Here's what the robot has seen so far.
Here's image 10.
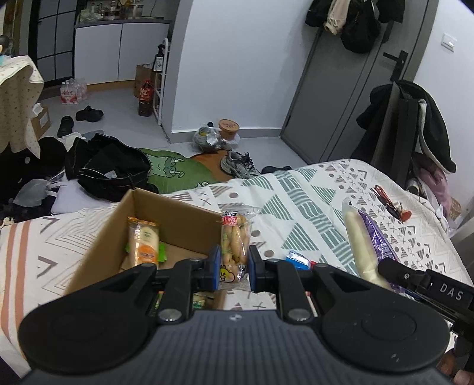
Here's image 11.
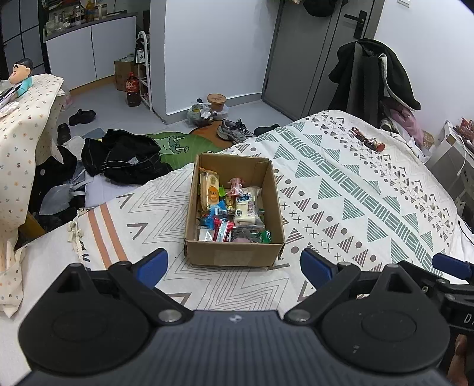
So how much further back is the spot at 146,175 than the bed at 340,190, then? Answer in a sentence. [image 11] It's 375 millimeters farther away.
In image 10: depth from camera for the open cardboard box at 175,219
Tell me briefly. About 289 millimeters from the camera.
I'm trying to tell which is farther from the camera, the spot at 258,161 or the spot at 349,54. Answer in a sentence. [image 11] The spot at 349,54, it's more distant.
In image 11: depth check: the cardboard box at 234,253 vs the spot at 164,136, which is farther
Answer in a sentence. The spot at 164,136 is the farther one.
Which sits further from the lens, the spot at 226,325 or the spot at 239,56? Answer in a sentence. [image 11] I think the spot at 239,56.
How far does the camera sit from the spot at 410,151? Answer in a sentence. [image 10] It's 564 millimeters away.
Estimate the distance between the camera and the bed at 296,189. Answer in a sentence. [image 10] Its depth is about 492 millimeters.
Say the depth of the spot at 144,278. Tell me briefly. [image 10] 80 millimeters.
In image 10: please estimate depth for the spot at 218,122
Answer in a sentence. That's 1403 millimeters.
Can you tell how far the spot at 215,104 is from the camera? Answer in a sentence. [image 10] I'd estimate 1293 millimeters.
